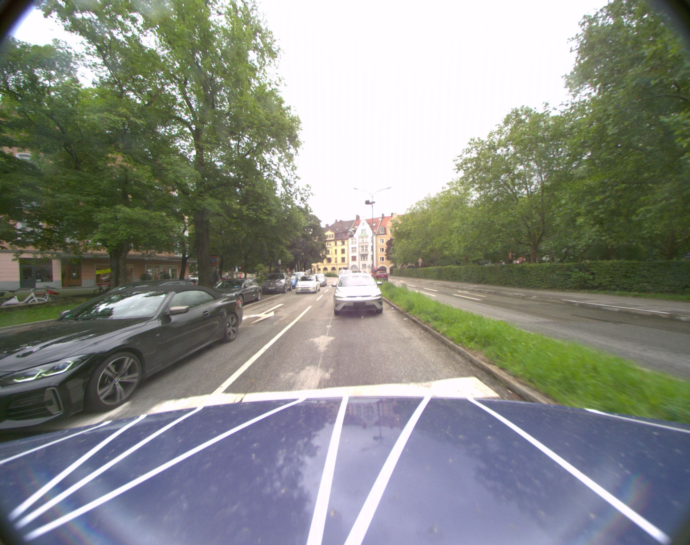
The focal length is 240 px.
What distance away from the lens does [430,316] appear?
22.3 feet

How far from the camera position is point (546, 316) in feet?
29.6

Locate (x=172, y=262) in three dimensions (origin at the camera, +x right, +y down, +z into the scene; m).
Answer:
(-26.65, -1.98, 37.25)

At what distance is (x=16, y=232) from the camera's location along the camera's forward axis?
11775 millimetres

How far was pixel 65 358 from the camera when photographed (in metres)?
2.64

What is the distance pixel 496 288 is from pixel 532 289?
2901 millimetres

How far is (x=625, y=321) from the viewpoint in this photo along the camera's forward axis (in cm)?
797

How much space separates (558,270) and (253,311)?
1877cm

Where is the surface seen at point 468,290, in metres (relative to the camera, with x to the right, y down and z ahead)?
(9.98, 1.25, 19.86)

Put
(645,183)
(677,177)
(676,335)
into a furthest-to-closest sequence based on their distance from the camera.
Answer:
(645,183), (677,177), (676,335)

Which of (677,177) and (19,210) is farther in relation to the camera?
(19,210)

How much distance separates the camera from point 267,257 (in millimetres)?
34928

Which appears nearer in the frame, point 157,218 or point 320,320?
point 320,320

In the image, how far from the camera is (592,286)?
14102 mm

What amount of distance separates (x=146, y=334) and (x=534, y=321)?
1015cm

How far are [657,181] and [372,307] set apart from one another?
57.6ft

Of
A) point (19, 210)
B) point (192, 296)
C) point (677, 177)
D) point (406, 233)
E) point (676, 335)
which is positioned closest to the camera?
point (192, 296)

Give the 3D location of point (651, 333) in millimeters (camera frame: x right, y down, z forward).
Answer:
(8163, 1548, 6477)

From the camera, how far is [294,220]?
19.8 meters

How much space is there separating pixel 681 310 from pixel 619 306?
4.97 feet

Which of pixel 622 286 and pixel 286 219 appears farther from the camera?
pixel 286 219

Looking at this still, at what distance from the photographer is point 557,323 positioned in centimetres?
780

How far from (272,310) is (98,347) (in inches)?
336
